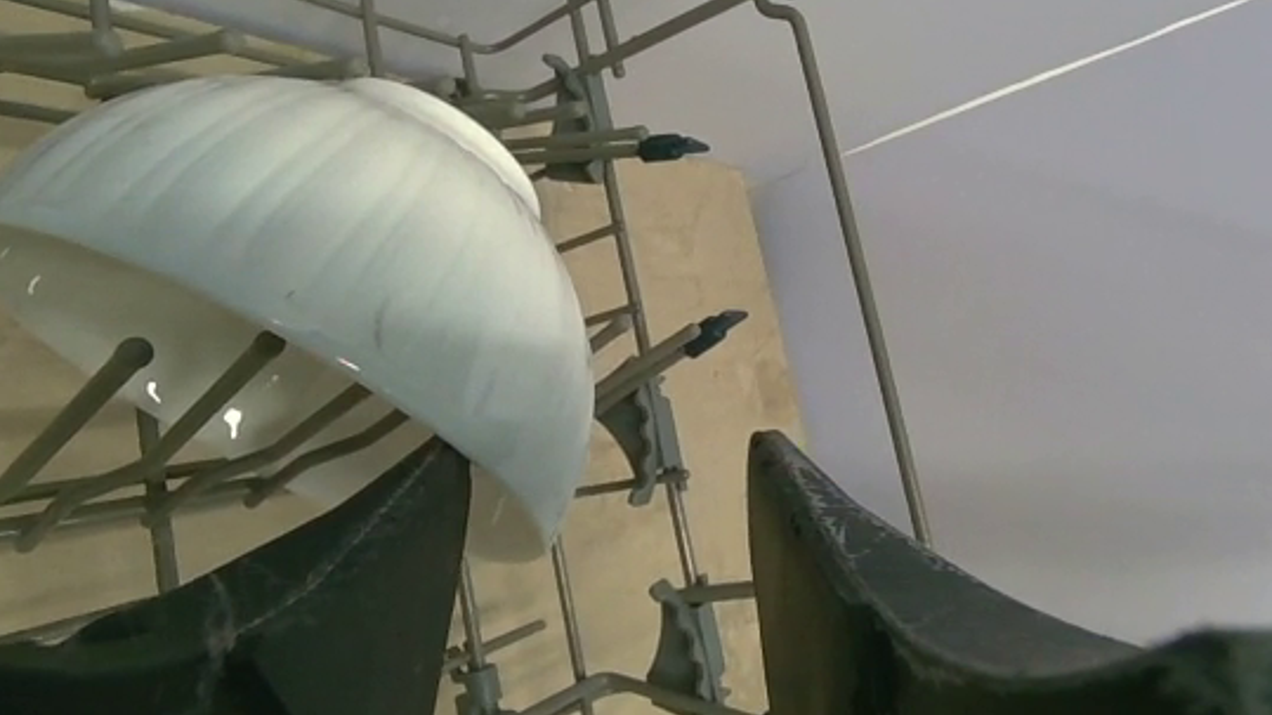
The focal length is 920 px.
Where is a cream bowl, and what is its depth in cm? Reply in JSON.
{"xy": [341, 218], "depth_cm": 13.2}
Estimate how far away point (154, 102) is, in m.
0.14
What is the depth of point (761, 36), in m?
0.43
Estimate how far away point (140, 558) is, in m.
0.23
